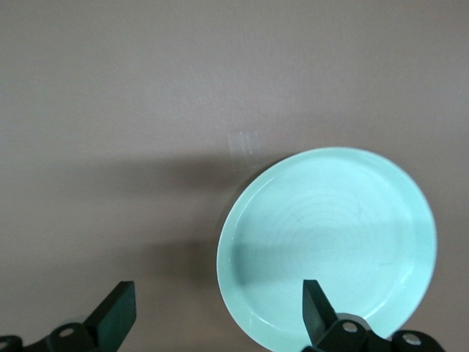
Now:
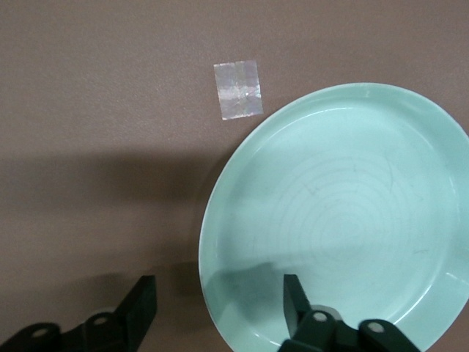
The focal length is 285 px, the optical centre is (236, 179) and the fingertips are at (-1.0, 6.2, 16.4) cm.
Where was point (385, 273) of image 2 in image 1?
[356, 276]
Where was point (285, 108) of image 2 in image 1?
[276, 162]
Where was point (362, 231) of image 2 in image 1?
[337, 248]
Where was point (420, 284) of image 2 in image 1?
[385, 288]
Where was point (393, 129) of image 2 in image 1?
[359, 175]
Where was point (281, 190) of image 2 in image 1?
[275, 216]
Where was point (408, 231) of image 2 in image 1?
[374, 249]
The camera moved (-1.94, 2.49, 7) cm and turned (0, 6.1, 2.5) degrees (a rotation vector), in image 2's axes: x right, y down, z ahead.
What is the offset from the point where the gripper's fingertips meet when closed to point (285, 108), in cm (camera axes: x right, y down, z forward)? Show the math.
Match in image 1: (276, 162)
Lens distortion: small
Corrected for the turn = (276, 162) rotated by (0, -6.1, -2.5) degrees = (245, 161)
Shift in y = 161 − 108 = 53 px
Pixels from centre = 161 − 179 = -18 px
Depth = (focal length × move down − pixels from centre × move ahead) ÷ shift = (285 × 2.49 − (-18) × 7) ÷ 53 = (709.65 − (-126)) ÷ 53 = 835.65 ÷ 53 = 15.8 cm
Right of the camera = (x − centre x) × depth ÷ focal length = (285 − 236) × 15.8 ÷ 285 = 2.7 cm
Down from the camera = (y − centre y) × depth ÷ focal length = (108 − 179) × 15.8 ÷ 285 = -3.9 cm
From the fingertips = (right, down, depth) − fingertips = (2.7, -3.9, 15.8) − (-1.0, 6.2, 16.4) = (3.7, -10.1, -0.6) cm
Between the fingers? no
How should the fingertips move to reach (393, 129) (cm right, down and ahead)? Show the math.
Match in image 1: (359, 175)
Lens distortion: small
Corrected for the turn = (359, 175) rotated by (0, -6.1, -2.5) degrees = (324, 171)
Shift in x = 324 − 393 = -69 px
Pixels from centre = 324 − 236 = 88 px
Depth = (focal length × move right − pixels from centre × move ahead) ÷ shift = (285 × (-1.94) − 88 × 7) ÷ (-69) = (-552.9 − 616) ÷ (-69) = -1168.9 ÷ (-69) = 16.9 cm
Right of the camera = (x − centre x) × depth ÷ focal length = (393 − 236) × 16.9 ÷ 285 = 9.3 cm
Down from the camera = (y − centre y) × depth ÷ focal length = (129 − 179) × 16.9 ÷ 285 = -3.0 cm
From the fingertips = (right, down, depth) − fingertips = (9.3, -3.0, 16.9) − (-1.0, 6.2, 16.4) = (10.3, -9.2, 0.5) cm
Between the fingers? no
